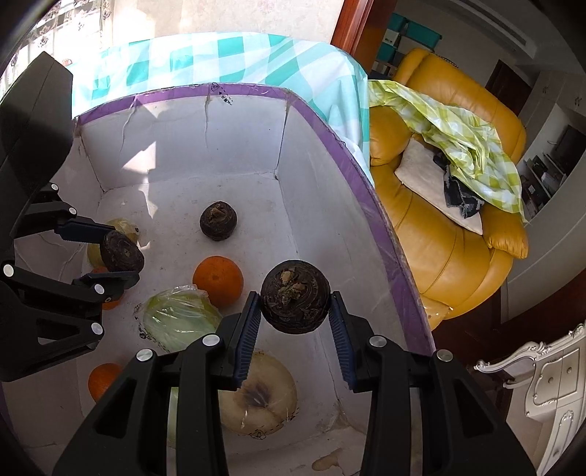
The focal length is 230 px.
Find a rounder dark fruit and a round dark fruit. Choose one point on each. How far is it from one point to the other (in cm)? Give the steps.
Rounder dark fruit: at (296, 290), depth ≈ 11.0 cm
Round dark fruit: at (121, 253), depth ≈ 13.1 cm
Difference in the image plane ≈ 13.0 cm
Depth difference = 13.1 − 11.0 = 2.1 cm
Distance = √(difference in the image plane² + depth difference²) = √(13.0² + 2.1²) = 13.2 cm
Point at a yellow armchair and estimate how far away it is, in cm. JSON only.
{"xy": [458, 268], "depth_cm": 62.3}
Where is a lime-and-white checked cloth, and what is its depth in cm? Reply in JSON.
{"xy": [468, 141], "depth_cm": 61.1}
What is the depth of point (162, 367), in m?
0.062
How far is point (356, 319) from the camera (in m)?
0.090
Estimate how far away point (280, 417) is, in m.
0.119
